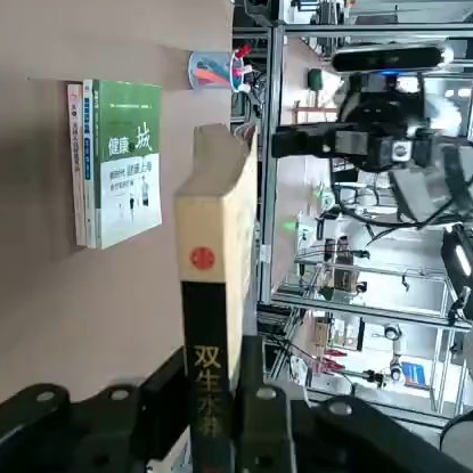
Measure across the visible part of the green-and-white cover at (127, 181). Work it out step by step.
Real span ≈ 23.5 cm
Edge pixels: (127, 82), (127, 237)
Span in the image = 237 − 82 = 155 px
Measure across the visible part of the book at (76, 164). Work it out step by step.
Real span ≈ 22.5 cm
Edge pixels: (74, 83), (79, 244)
Span in the image = √((79 − 74)² + (244 − 83)²) = 161 px
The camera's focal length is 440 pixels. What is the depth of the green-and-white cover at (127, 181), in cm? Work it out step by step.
Distance = focal length × real span / span in the image = 440 × 23.5 / 155 = 66.7 cm
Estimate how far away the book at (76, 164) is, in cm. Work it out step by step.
Distance = focal length × real span / span in the image = 440 × 22.5 / 161 = 61.5 cm
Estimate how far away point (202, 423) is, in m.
0.11
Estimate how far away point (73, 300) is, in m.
0.65
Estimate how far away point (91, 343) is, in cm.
70.6
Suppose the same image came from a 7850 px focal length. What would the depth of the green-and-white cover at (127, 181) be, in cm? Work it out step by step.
Distance = focal length × real span / span in the image = 7850 × 23.5 / 155 = 1190.2 cm
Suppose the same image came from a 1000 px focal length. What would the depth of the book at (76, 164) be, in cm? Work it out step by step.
Distance = focal length × real span / span in the image = 1000 × 22.5 / 161 = 139.8 cm
